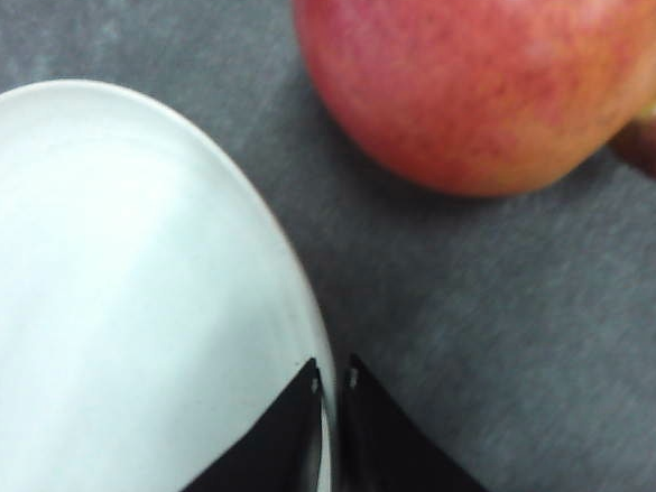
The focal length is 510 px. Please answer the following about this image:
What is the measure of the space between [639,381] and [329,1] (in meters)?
0.108

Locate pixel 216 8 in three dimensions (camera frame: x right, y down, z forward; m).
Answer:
(-0.037, -0.079, 0.172)

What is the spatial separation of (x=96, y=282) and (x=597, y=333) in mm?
152

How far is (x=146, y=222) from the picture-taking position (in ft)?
0.533

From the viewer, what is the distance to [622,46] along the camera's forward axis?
7.4 centimetres

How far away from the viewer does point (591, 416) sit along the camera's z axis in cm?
12.1

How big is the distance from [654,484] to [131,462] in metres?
0.145

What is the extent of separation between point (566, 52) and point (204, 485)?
0.081 meters

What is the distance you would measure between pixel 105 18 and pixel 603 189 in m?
0.177

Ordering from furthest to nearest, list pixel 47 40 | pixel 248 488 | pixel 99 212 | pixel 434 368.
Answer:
pixel 47 40, pixel 99 212, pixel 434 368, pixel 248 488

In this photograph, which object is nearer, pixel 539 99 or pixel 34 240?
pixel 539 99

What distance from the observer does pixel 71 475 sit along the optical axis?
0.563 feet

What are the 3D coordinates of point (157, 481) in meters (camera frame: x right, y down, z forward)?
(-0.052, 0.072, 0.156)

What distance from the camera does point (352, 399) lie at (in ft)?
0.334

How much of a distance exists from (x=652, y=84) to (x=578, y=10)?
0.021 metres

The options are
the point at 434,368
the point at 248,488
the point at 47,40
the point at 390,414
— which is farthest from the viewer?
the point at 47,40

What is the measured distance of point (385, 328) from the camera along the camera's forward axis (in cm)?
14.0

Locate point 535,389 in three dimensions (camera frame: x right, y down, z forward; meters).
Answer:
(0.052, 0.036, 0.126)

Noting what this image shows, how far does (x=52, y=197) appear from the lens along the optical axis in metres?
0.179

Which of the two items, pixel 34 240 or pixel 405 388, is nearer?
pixel 405 388

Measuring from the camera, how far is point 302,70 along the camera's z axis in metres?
0.158

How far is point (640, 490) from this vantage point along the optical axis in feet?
0.381

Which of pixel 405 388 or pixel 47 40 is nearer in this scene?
pixel 405 388
